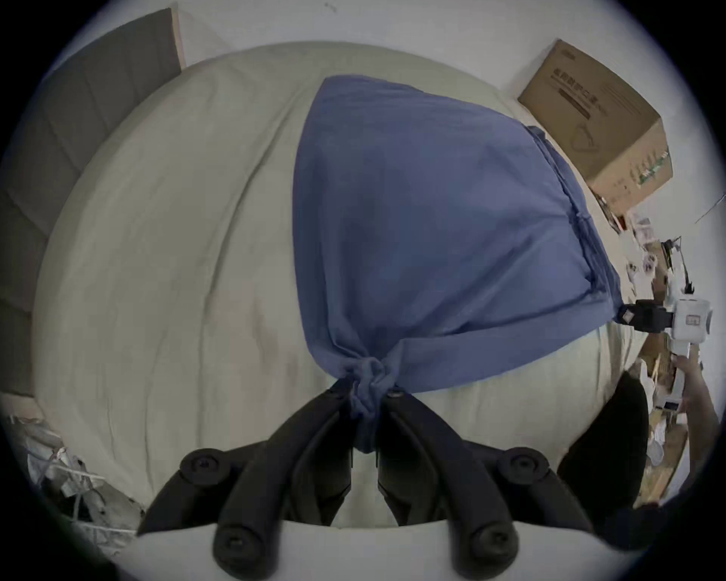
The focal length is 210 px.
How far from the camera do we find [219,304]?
4.77 inches

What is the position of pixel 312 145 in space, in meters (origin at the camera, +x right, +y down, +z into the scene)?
(-0.047, -0.136, 0.166)

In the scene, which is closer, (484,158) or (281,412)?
(281,412)

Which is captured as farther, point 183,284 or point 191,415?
point 183,284

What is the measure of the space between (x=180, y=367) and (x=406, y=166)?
0.765 feet

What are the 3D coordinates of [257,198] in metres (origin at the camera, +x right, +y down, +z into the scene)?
(-0.084, -0.074, 0.148)

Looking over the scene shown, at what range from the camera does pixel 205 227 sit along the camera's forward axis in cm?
13.4

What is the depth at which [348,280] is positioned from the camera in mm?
137

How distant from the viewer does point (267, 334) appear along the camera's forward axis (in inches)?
4.88

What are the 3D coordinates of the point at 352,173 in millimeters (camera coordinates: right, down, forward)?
(-9, -96, 157)

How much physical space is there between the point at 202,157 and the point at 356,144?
0.162 metres

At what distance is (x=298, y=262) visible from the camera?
0.449 ft

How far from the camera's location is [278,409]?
113mm

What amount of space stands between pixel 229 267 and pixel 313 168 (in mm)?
102

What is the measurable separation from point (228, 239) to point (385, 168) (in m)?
0.137

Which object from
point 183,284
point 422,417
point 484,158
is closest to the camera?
point 422,417

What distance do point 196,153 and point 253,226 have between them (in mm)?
144

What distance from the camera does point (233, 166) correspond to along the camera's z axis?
0.507 feet

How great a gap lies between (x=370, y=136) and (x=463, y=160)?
0.307 feet

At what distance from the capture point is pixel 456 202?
0.161m

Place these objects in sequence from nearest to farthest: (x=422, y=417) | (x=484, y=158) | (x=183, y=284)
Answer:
(x=422, y=417) → (x=183, y=284) → (x=484, y=158)

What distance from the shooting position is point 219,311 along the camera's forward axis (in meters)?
0.120

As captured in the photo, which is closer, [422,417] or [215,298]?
[422,417]
